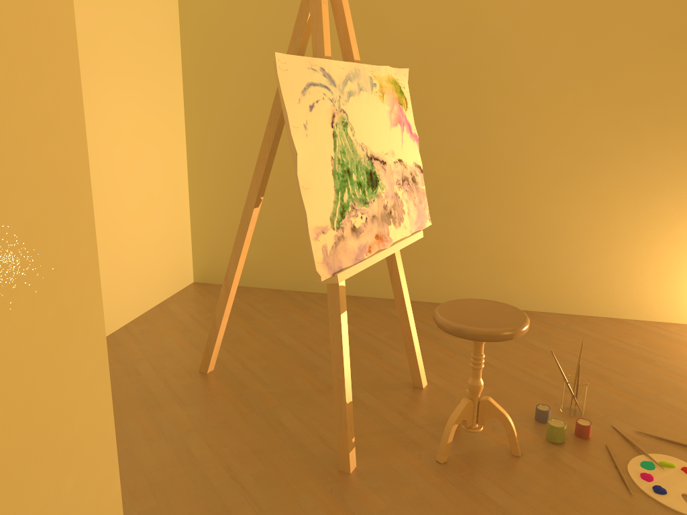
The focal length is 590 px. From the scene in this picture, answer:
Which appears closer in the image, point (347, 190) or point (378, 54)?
point (347, 190)

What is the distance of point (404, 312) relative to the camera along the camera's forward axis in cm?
266

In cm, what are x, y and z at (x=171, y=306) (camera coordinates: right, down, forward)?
(-111, 31, 383)

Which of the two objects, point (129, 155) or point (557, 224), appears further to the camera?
point (557, 224)

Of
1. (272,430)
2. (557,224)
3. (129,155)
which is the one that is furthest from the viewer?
(557,224)

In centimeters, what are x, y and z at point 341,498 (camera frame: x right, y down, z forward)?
(-1, 82, 201)

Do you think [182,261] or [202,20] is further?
[182,261]

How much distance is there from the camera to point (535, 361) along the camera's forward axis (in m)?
3.09

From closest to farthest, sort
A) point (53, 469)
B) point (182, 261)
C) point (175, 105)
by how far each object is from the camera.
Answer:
1. point (53, 469)
2. point (175, 105)
3. point (182, 261)

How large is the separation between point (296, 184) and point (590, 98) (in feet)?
6.14

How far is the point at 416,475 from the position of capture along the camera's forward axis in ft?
7.01

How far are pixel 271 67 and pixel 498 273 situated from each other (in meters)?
1.96

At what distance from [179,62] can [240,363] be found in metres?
2.10

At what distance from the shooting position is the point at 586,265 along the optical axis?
3683mm

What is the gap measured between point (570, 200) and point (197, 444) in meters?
2.57

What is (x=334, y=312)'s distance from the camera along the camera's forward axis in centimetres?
214

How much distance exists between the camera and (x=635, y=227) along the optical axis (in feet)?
11.7

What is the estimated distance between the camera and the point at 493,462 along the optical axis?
2.22 meters

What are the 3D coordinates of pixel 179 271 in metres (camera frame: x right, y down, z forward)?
(-1.13, 0.10, 4.11)

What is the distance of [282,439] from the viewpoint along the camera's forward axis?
2353mm

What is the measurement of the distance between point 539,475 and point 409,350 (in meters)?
0.80

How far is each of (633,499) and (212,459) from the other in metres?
1.49

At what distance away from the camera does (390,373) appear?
2.93 metres
